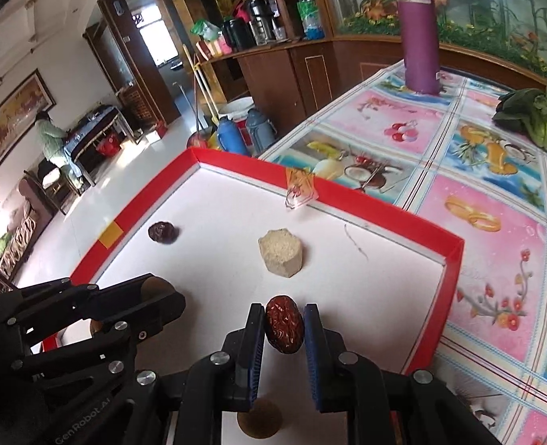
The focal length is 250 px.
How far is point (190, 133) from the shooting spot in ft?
8.226

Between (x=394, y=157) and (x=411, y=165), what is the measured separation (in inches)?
0.82

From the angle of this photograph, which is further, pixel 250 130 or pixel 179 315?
pixel 250 130

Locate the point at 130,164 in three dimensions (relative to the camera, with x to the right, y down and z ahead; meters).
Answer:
(-1.720, -0.733, 2.582)

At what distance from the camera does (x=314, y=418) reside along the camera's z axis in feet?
0.314

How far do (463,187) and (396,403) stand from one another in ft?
0.637

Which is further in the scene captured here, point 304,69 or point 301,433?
point 304,69

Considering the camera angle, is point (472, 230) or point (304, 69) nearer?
point (472, 230)

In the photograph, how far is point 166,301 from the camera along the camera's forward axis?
12.7cm

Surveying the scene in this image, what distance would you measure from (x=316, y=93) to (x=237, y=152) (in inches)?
25.35

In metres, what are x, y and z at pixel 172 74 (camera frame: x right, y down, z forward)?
(-1.740, -2.582, 3.451)

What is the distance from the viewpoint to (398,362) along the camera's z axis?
10.4 cm

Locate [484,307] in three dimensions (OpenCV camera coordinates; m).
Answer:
(0.133, 0.050, 0.106)

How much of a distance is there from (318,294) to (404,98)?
1.093 feet

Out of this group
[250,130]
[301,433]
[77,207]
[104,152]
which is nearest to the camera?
[301,433]

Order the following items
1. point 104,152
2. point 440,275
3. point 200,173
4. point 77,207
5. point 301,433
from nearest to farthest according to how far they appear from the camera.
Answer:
point 301,433, point 440,275, point 200,173, point 77,207, point 104,152

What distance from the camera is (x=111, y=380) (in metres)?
0.065

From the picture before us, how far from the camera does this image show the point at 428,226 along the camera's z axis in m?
0.126

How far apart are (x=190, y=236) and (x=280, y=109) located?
4.781 ft

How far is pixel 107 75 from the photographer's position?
3.097 meters

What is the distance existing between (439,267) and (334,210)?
8.4cm

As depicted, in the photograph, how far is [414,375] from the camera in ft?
0.192

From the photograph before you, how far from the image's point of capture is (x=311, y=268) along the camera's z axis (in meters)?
0.155
